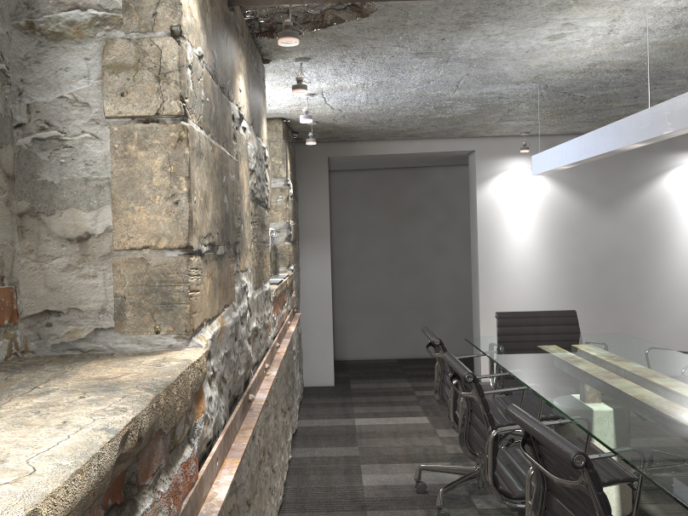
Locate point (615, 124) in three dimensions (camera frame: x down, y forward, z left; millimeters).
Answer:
(-539, 3071, -1096)

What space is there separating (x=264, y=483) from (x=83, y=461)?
222cm

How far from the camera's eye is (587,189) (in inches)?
262

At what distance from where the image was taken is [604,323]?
6679 mm

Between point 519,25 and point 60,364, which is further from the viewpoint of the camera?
point 519,25

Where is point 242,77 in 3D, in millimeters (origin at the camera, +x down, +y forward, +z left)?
(-632, 2632, 357)

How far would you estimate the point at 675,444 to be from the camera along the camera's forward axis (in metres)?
2.11

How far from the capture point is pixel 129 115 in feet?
5.08

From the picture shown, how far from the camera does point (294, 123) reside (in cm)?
550

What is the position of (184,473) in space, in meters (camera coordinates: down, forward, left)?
(0.38, 1.34, 0.28)

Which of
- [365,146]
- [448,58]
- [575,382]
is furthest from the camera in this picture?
[365,146]

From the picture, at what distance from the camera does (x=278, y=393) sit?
3927mm

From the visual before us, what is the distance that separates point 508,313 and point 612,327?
260 centimetres

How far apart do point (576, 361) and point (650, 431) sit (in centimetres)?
124

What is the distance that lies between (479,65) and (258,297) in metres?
1.74

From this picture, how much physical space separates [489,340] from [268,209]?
153 cm

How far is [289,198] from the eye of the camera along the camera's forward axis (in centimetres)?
532

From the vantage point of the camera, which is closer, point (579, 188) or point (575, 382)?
point (575, 382)

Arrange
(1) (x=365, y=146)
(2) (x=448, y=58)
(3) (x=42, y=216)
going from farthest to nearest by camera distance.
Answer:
(1) (x=365, y=146)
(2) (x=448, y=58)
(3) (x=42, y=216)

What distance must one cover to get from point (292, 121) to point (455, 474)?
2693 mm

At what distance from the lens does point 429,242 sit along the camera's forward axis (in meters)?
8.00

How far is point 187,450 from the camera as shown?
4.63 ft
